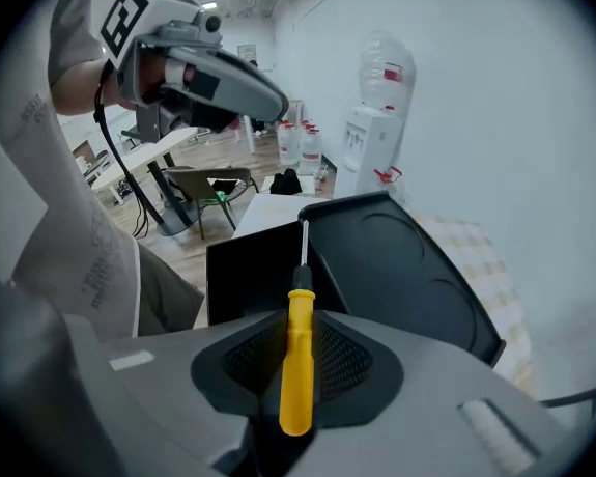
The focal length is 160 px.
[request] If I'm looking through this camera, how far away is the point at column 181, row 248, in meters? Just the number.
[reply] 1.179
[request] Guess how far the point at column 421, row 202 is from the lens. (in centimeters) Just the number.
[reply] 86.0
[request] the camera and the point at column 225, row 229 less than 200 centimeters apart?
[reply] yes
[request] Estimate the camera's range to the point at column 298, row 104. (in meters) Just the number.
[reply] 1.972
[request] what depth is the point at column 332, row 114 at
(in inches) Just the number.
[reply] 57.6
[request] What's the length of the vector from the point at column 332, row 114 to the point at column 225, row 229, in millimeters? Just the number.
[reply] 1656
